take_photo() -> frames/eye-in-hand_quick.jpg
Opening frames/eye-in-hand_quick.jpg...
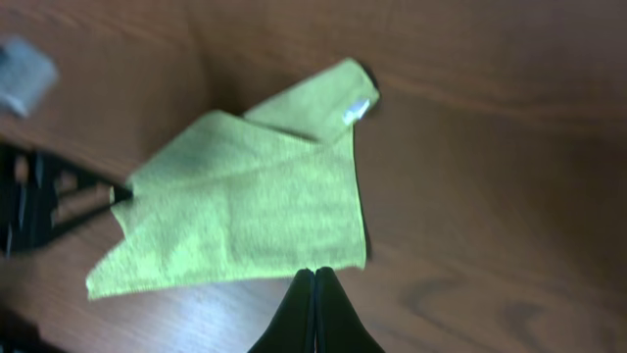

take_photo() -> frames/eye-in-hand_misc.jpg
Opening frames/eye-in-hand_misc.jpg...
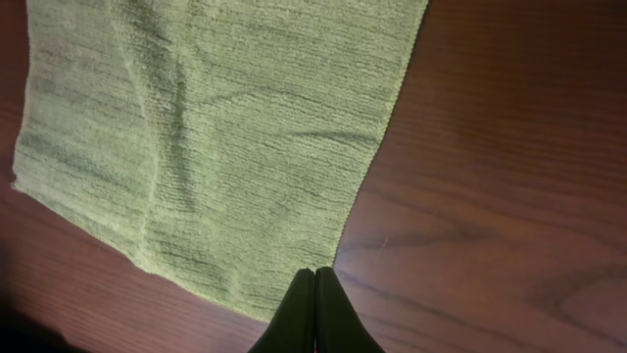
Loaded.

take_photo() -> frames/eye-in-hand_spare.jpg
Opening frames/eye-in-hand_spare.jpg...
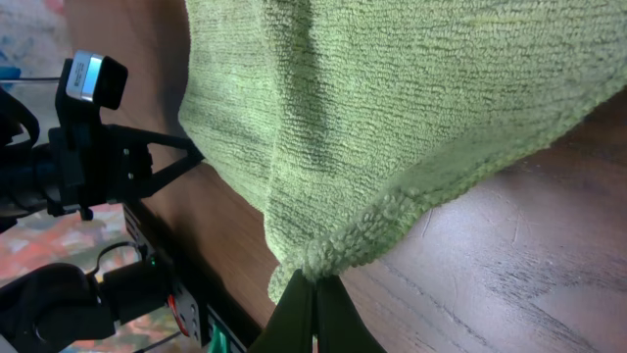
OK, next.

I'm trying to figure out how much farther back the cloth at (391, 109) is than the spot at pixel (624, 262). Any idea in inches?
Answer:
Depth difference is 1.4 in.
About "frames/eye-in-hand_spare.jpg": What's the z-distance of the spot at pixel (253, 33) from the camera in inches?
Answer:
Looks like 7.7 in.
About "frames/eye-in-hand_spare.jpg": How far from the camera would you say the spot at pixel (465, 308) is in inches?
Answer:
I'd say 5.4 in.
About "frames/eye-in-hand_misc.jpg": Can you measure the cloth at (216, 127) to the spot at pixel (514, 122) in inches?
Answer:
Approximately 7.5 in.
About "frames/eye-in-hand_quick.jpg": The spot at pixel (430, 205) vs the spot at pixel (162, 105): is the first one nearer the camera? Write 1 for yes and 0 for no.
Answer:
1
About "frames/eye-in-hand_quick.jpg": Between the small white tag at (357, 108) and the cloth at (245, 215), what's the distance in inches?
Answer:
That's roughly 6.8 in.
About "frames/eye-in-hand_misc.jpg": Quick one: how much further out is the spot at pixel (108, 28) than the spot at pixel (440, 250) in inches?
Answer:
1.2 in.
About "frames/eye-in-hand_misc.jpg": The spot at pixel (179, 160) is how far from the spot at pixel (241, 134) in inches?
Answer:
2.2 in or so.
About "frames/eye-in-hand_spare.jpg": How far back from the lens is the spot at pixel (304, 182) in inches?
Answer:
I'd say 6.8 in.
